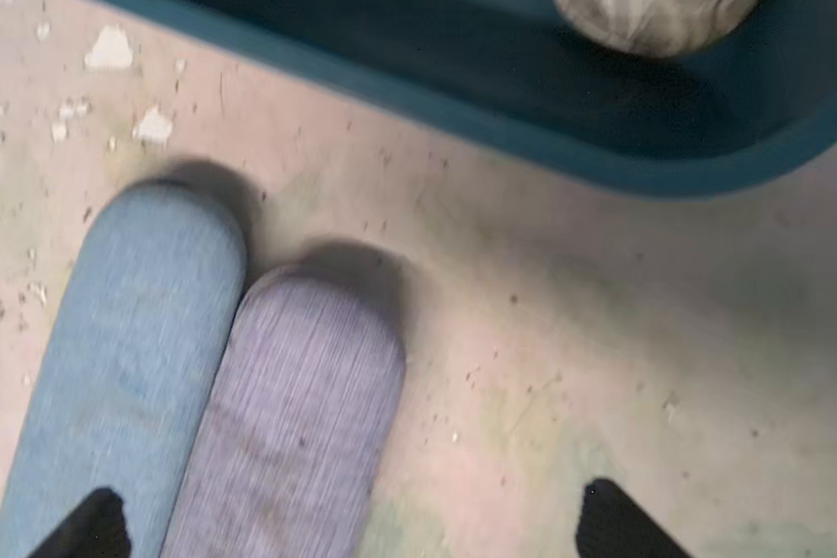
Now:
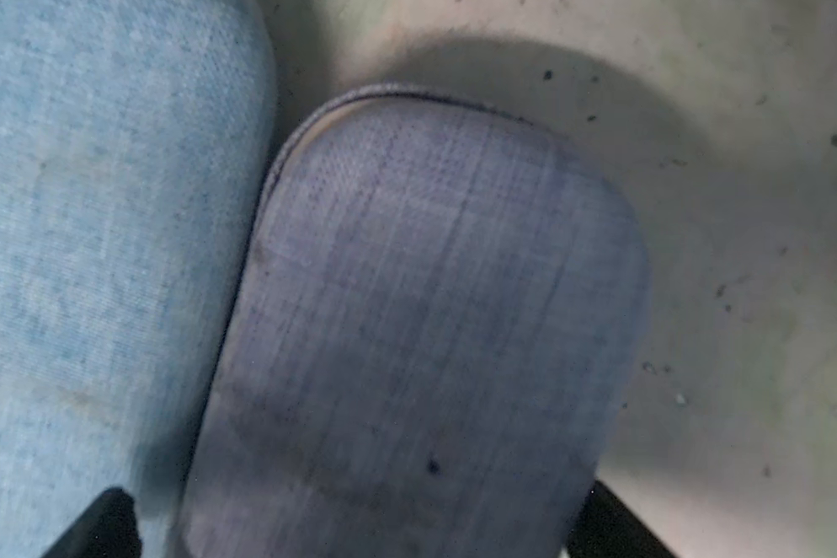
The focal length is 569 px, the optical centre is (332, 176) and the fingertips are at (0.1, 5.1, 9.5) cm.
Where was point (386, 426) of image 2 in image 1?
[281, 423]
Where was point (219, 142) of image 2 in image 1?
[217, 290]
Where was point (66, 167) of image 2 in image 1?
[148, 300]
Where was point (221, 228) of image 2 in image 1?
[215, 331]
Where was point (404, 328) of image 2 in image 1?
[290, 376]
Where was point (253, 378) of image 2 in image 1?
[224, 401]
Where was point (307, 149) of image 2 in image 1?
[255, 295]
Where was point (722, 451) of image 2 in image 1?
[479, 469]
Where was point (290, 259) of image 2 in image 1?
[244, 344]
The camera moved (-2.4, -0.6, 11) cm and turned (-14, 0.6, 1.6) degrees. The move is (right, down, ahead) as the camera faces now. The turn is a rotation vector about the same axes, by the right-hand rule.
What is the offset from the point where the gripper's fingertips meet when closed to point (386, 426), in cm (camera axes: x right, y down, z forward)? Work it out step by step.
Same point in image 1: (281, 423)
Lens distortion: small, but non-square pixels can throw off triangulation
Depth ≈ 8.4 cm
Right of the camera ≈ 0.8 cm
Down from the camera ≈ 3.4 cm
Offset = (right, down, depth) − fingertips = (0.8, 3.4, 8.4) − (0.1, 5.1, 9.5) = (0.7, -1.7, -1.1) cm
Between the fingers? no
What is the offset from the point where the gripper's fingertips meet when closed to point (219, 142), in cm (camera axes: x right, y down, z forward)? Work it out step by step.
Same point in image 1: (217, 290)
Lens distortion: small, but non-square pixels can throw off triangulation
Depth ≈ 8.7 cm
Right of the camera = (x − centre x) × depth / focal length = (219 − 332) × 8.7 / 569 = -1.7 cm
Down from the camera = (y − centre y) × depth / focal length = (142 − 176) × 8.7 / 569 = -0.5 cm
Offset = (right, down, depth) − fingertips = (-1.7, -0.5, 8.7) − (0.1, 5.1, 9.5) = (-1.8, -5.6, -0.8) cm
Between the fingers? no
